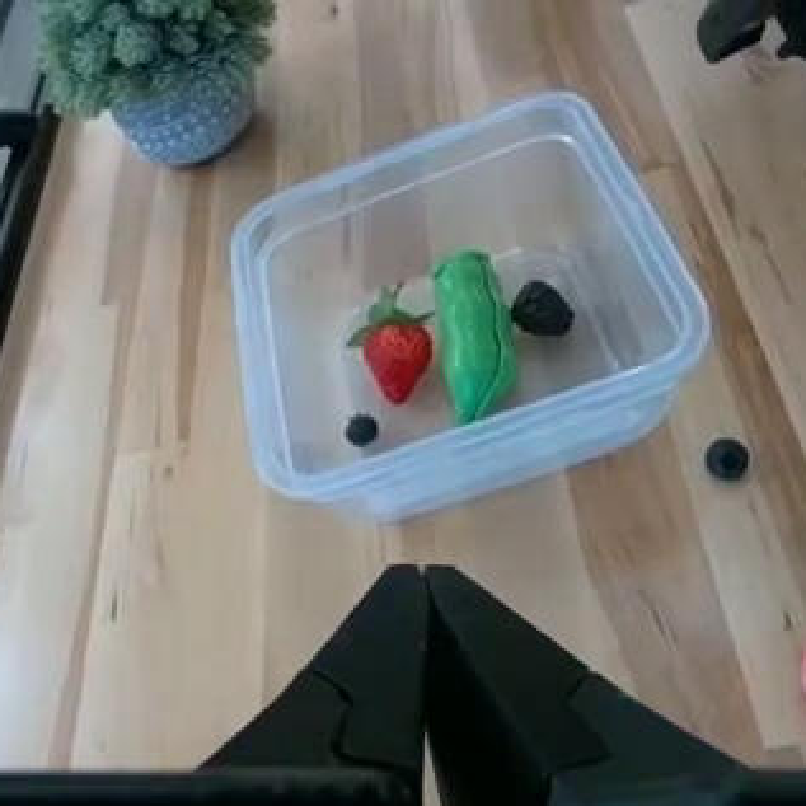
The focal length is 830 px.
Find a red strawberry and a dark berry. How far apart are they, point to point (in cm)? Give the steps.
Red strawberry: at (395, 341), depth ≈ 36.7 cm
Dark berry: at (542, 314), depth ≈ 36.0 cm
Difference across the image ≈ 6.5 cm
Depth difference = 36.7 - 36.0 = 0.7 cm
Straight-line distance = √(difference across the image² + depth difference²) = √(6.5² + 0.7²) = 6.5 cm
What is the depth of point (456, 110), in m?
0.477
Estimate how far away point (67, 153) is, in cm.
59.8
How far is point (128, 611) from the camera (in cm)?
36.8
